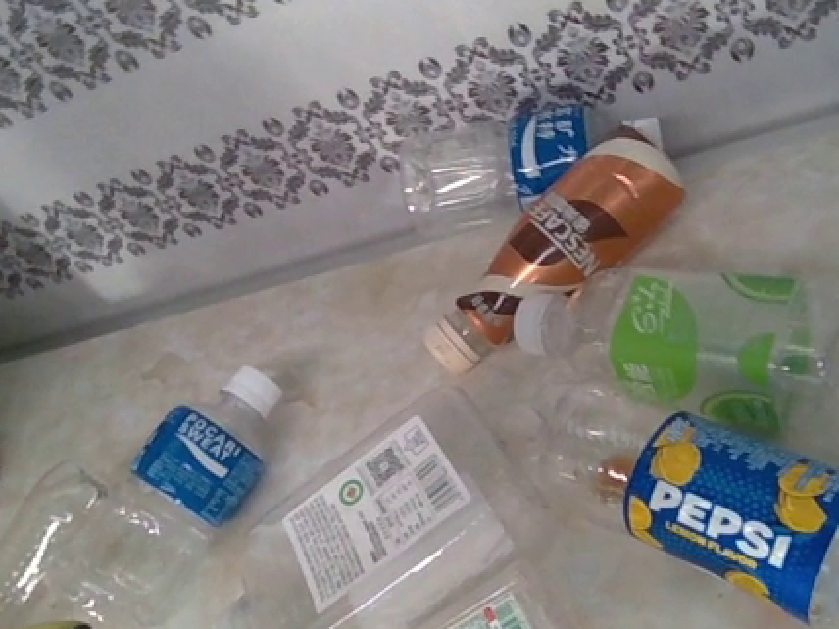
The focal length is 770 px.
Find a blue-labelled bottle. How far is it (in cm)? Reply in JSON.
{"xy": [816, 537], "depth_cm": 25.8}
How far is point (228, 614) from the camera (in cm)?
36.4
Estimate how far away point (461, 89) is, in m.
0.487
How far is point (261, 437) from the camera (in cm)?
46.6
